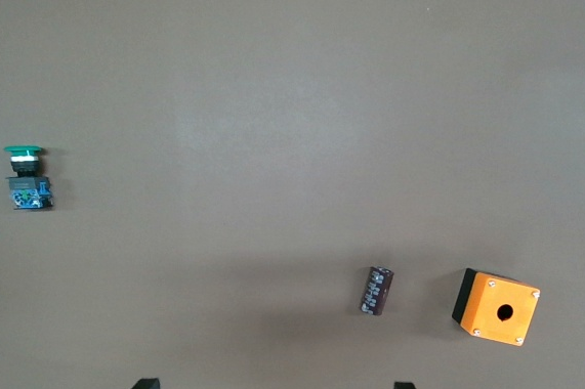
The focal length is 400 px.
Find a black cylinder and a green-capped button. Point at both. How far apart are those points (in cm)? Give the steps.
Black cylinder: pixel (376, 290), depth ~ 53.1 cm
Green-capped button: pixel (29, 180), depth ~ 49.2 cm
Gap across the image ~ 46.3 cm
Depth gap = 53.1 - 49.2 = 3.9 cm
Total distance = sqrt(gap across the image**2 + depth gap**2) = sqrt(46.3**2 + 3.9**2) = 46.5 cm
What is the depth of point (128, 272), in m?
0.54
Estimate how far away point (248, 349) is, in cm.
56.7
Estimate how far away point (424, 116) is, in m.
0.52
